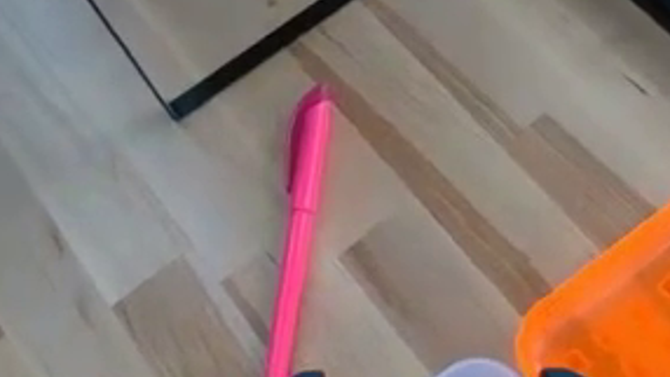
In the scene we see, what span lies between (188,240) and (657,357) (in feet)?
0.671

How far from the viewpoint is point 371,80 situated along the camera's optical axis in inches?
14.43

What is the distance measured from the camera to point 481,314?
0.311m

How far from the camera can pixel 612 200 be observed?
326 mm

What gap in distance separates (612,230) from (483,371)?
0.095 meters

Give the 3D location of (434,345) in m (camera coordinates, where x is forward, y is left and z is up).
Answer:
(0.309, -0.041, -0.065)

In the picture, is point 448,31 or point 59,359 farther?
point 448,31

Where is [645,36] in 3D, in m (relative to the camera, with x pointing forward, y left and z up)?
(0.359, -0.146, 0.071)

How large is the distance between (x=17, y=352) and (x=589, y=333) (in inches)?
9.55

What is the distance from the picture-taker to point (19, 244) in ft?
1.158

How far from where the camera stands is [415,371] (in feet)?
1.002

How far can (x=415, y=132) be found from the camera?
352 millimetres

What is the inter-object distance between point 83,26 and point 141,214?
113 mm

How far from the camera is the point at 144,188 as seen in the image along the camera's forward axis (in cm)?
35.7

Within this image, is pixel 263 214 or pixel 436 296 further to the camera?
pixel 263 214

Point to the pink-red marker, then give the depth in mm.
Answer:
(296,232), 331 mm

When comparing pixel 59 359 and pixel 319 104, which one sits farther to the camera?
pixel 319 104

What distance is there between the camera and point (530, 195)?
33.2cm
